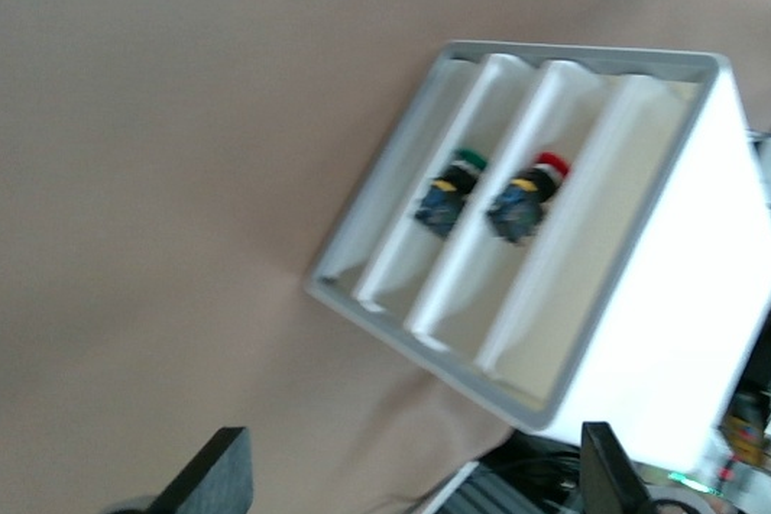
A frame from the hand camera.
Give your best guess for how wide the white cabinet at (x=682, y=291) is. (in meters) I'd say 0.285 m.
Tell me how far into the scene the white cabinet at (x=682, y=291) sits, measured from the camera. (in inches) Its depth is about 16.6 in.
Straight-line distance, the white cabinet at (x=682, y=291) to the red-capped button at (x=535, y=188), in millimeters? About 136 mm apart.
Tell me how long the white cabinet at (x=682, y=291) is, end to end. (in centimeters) Best guess, 43.6 cm.
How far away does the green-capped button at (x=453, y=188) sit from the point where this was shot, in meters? It's about 0.481 m away.
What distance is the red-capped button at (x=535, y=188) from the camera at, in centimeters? Somewhere near 45.1 cm.
